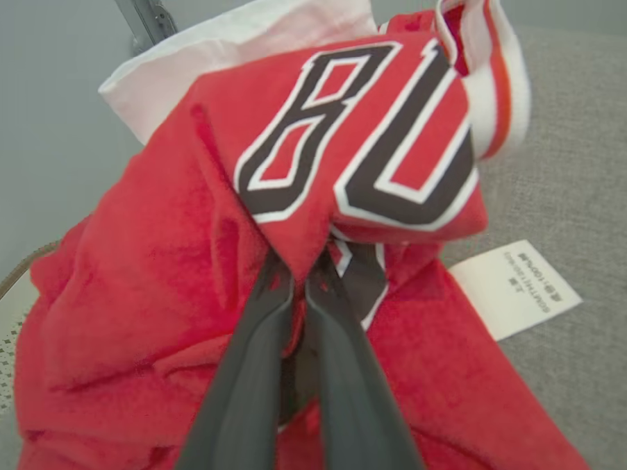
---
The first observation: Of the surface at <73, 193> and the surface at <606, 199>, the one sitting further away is the surface at <73, 193>.
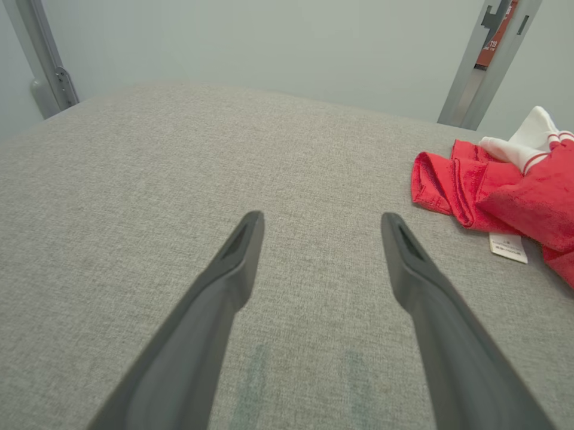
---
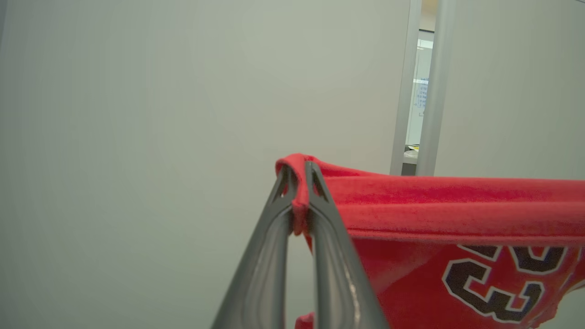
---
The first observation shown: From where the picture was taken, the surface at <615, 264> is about 5 in away.
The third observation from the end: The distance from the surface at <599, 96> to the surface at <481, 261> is 5 in.
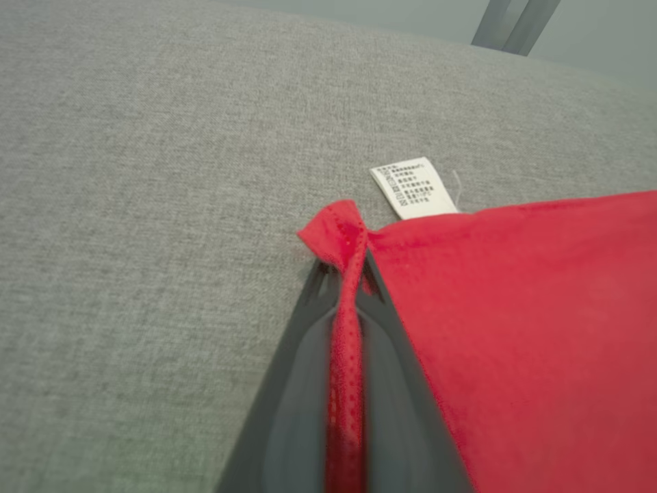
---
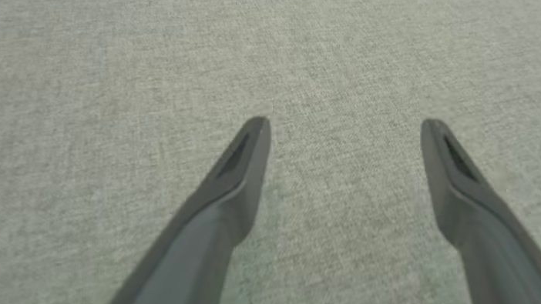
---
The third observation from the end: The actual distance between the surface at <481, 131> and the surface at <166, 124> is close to 28 in.
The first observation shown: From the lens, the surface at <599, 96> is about 7 in away.
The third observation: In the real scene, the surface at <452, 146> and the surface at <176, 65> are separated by 26 in, point to point.
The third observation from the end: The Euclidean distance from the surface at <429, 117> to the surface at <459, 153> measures 5 in.
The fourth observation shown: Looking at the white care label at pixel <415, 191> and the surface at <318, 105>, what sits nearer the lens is the white care label at pixel <415, 191>.
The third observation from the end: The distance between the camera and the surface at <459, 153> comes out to 20 in.
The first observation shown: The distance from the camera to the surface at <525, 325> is 5 in.
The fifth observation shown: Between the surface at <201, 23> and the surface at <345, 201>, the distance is 5 in.
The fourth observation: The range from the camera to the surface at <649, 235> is 5 in.
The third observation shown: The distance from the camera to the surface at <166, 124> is 19 in.
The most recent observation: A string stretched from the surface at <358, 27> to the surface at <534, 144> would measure 4 in.
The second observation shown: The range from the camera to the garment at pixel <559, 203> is 7 in.
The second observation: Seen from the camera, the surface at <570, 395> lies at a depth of 5 in.
